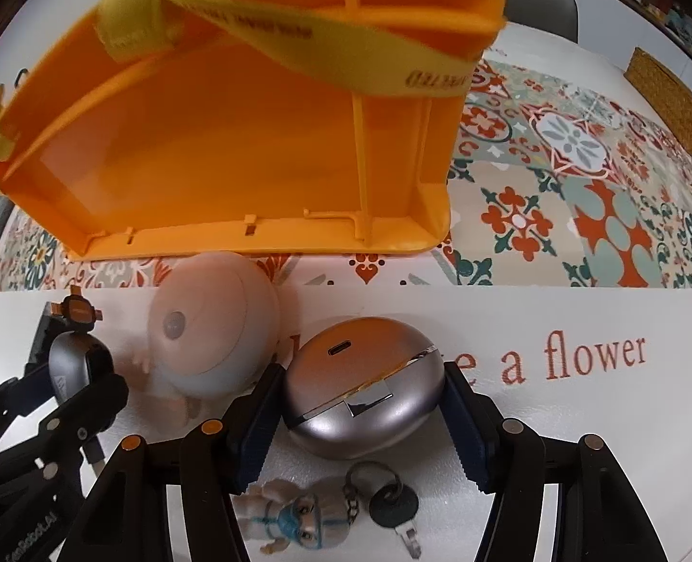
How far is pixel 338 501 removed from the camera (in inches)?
3.79

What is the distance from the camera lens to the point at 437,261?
5.83 inches

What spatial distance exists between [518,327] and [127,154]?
203 millimetres

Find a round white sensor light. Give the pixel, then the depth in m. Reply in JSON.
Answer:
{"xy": [212, 329], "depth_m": 0.111}

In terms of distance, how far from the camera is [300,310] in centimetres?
14.5

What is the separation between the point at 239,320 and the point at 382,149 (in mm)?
85

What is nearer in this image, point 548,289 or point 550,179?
point 548,289

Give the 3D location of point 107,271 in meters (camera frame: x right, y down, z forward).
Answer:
(-0.182, -0.010, 0.172)

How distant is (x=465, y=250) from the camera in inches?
5.88

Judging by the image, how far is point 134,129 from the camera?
3.28 inches

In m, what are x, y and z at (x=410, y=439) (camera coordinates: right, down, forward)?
(0.028, 0.070, 0.115)

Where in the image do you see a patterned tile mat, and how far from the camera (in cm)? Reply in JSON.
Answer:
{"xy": [573, 201], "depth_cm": 15.8}

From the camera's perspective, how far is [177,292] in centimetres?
11.9

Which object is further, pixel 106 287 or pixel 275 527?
pixel 106 287

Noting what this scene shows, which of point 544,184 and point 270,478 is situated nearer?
point 270,478

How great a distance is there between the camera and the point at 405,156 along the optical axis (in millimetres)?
103

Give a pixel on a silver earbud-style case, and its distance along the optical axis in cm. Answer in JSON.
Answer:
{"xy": [364, 394], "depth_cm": 9.0}

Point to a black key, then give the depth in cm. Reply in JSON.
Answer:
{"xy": [394, 508], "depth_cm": 9.9}

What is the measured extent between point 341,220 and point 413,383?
85mm

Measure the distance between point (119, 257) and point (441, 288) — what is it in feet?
0.663

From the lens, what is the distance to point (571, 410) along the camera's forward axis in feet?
0.355
